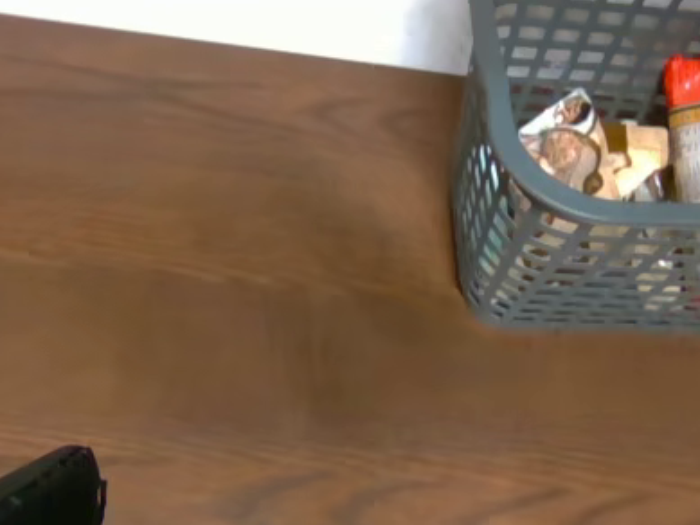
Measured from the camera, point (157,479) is 20.3 inches away.
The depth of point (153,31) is 30.7 inches.
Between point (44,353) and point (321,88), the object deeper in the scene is point (321,88).
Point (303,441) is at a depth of 21.2 inches.
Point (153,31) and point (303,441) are 22.3 inches apart.
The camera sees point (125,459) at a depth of 20.5 inches.
